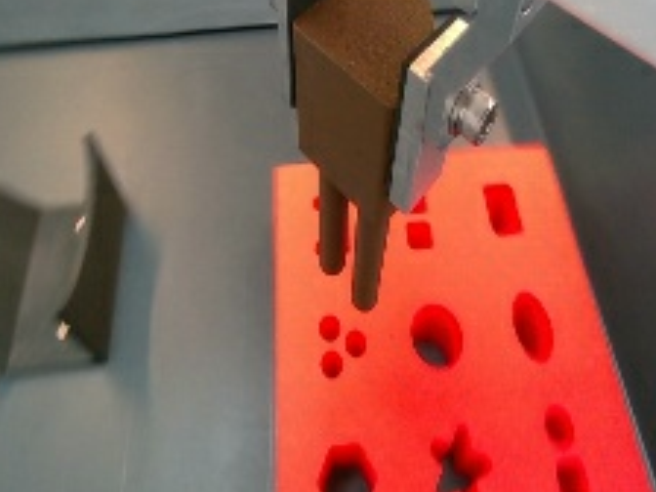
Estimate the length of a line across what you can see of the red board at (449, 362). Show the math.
Physical span: about 22.8 cm
Edges: (276, 378), (609, 349)
Apparent span = sqrt((609 - 276)^2 + (378 - 349)^2) = 334 px
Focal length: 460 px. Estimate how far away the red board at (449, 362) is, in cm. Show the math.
Depth = focal length * physical span / apparent span = 460 * 22.8 / 334 = 31.4 cm
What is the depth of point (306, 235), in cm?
35.4
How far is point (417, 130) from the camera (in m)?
0.109
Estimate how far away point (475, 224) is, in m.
0.355
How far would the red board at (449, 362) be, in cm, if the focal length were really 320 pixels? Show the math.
Depth = focal length * physical span / apparent span = 320 * 22.8 / 334 = 21.8 cm
